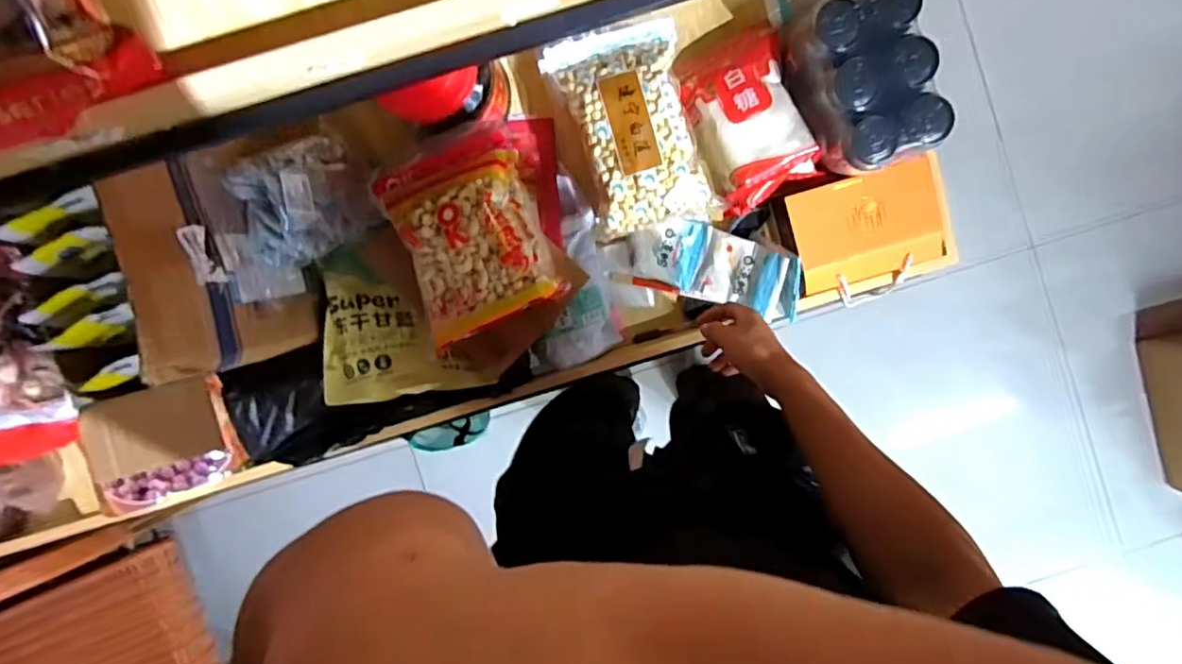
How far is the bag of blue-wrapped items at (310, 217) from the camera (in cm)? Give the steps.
Opposite edges: (226, 269), (380, 215)
Physical size ~ 19.3 cm
Size in the image = sqrt((380 - 226)**2 + (269 - 215)**2) = 163 px
Focal length ~ 620 px
Distance from the camera = focal length * physical size / size in the image = 620 * 19.3 / 163 = 73.4 cm
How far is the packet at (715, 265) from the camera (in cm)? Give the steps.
Opposite edges: (629, 241), (800, 289)
Physical size ~ 23.3 cm
Size in the image = sqrt((800 - 629)**2 + (289 - 241)**2) = 178 px
Distance from the camera = focal length * physical size / size in the image = 620 * 23.3 / 178 = 81.2 cm
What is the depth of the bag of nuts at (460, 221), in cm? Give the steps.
Opposite edges: (450, 138), (522, 312)
Physical size ~ 20.9 cm
Size in the image = sqrt((522 - 450)**2 + (312 - 138)**2) = 188 px
Distance from the camera = focal length * physical size / size in the image = 620 * 20.9 / 188 = 68.9 cm
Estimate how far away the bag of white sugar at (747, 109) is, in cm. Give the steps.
Opposite edges: (711, 32), (773, 194)
Physical size ~ 22.0 cm
Size in the image = sqrt((773 - 711)**2 + (194 - 32)**2) = 173 px
Distance from the camera = focal length * physical size / size in the image = 620 * 22.0 / 173 = 78.8 cm
